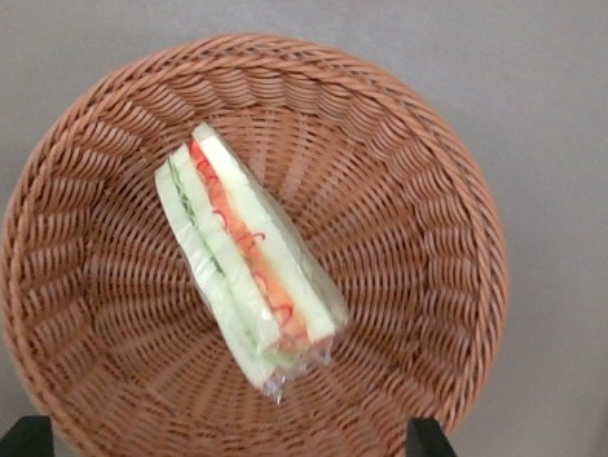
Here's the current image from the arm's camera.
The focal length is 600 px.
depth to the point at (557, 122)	38.5 cm.
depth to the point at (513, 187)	39.2 cm.
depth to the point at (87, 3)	35.8 cm.
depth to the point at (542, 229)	39.8 cm.
